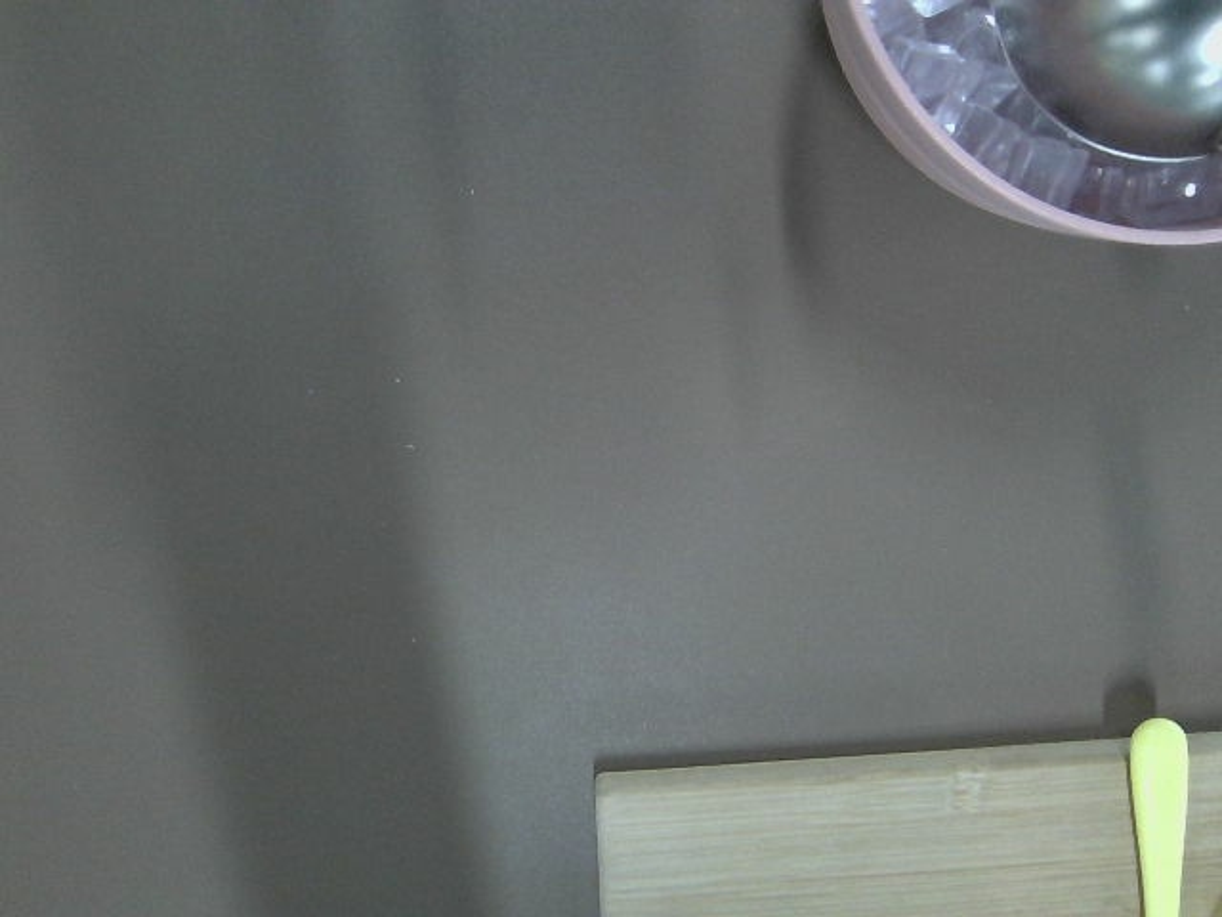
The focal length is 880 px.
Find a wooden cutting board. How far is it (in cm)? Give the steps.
Location: (1020, 830)
Edges: (598, 829), (1131, 829)
Span in the image = 1131 - 598 = 533 px
Actual span ≈ 21.2 cm
Depth = focal length × actual span / span in the image = 880 × 21.2 / 533 = 35.0 cm
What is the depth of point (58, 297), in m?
0.322
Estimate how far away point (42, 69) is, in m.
0.313
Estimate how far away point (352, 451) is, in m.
0.332
